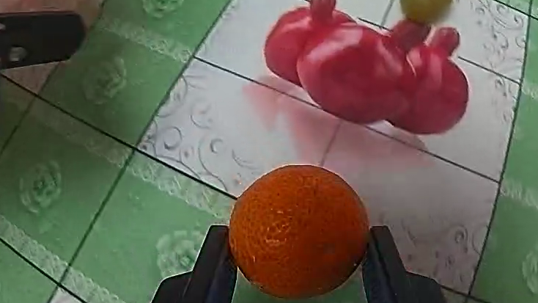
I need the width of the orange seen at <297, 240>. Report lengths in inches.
The estimated width of the orange seen at <297, 240> is 1.3 inches.
